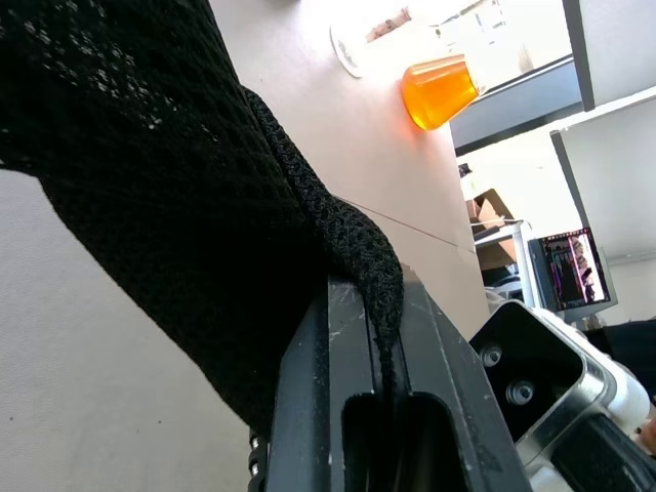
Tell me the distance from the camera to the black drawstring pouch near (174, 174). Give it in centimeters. 6.4 centimeters
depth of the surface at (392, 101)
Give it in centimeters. 54.9 centimeters
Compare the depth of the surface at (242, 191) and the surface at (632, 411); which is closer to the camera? The surface at (242, 191)
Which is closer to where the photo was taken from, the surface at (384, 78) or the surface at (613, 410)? The surface at (613, 410)
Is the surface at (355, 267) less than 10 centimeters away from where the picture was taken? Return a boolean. True
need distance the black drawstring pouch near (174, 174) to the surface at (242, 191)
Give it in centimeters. 1.3 centimeters
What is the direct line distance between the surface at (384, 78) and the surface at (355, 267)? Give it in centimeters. 52.6 centimeters
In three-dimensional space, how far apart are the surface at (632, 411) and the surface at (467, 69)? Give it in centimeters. 49.6 centimeters
